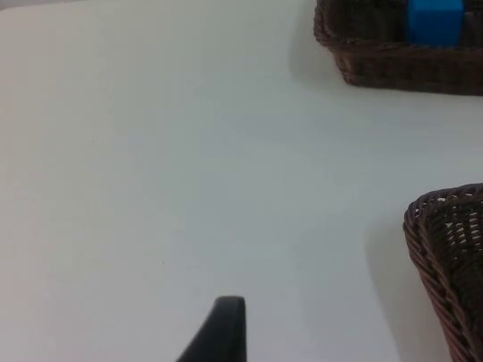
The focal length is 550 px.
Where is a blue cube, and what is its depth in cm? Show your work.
Position in the image: (435, 4)
Opposite edges: (408, 15), (463, 15)
Size in pixels = 463 - 408 = 55 px
Real size ≈ 5.5 cm
Depth = focal length × real size / size in pixels = 550 × 5.5 / 55 = 55.0 cm
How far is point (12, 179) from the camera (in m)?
0.54
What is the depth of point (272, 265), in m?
0.46
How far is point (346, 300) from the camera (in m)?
0.44
